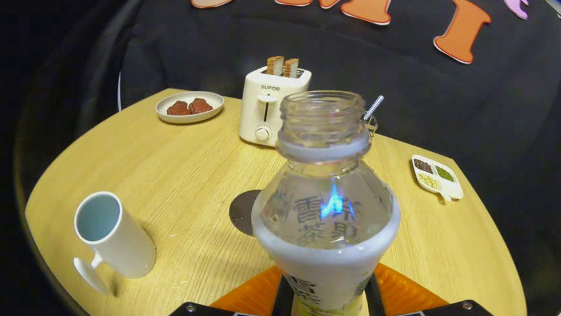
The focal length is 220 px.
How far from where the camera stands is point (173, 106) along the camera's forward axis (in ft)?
1.824

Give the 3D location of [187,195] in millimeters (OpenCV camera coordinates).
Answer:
(-150, 62, 313)

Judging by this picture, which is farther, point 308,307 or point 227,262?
point 227,262

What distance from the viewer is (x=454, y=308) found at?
45 millimetres

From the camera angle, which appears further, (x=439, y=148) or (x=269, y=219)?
(x=439, y=148)

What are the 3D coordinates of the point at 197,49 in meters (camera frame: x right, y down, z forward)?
(-0.343, -0.472, 0.681)

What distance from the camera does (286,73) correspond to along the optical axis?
0.432m

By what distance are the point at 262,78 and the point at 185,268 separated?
14.22 inches

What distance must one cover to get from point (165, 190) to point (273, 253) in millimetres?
302

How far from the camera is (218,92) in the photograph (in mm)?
758

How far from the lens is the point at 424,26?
0.399 meters

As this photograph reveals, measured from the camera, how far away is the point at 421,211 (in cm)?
33.3

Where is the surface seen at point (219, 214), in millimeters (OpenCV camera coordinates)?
(-90, 89, 294)

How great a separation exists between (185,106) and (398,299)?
64.4 cm

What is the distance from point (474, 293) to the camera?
0.165 meters

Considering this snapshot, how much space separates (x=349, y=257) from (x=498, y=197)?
1.042 metres

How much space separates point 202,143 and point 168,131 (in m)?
0.111

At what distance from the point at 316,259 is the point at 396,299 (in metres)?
0.057

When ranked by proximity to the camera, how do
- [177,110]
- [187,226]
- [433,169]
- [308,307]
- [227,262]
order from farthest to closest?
[177,110] > [433,169] > [187,226] > [227,262] > [308,307]

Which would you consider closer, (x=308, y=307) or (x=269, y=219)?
(x=269, y=219)

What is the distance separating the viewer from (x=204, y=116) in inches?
20.48

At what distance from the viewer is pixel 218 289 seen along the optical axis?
19.2 cm

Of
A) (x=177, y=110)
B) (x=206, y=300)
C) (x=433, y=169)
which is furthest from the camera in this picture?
(x=177, y=110)
